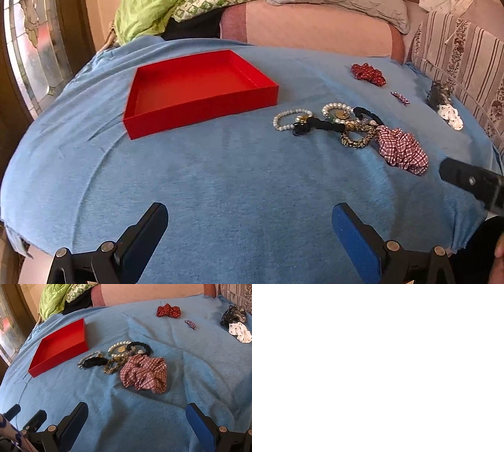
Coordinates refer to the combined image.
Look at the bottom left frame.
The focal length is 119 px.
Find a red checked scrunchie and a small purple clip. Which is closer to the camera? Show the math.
Red checked scrunchie: pixel (145, 374), depth ≈ 19.3 cm
Small purple clip: pixel (190, 324), depth ≈ 32.5 cm
Compare the depths: 19.3 < 32.5
Closer: red checked scrunchie
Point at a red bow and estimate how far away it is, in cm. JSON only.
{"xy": [169, 311], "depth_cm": 37.0}
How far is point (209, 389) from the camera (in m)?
0.177
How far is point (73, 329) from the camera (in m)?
0.466
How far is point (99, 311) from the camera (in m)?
0.581
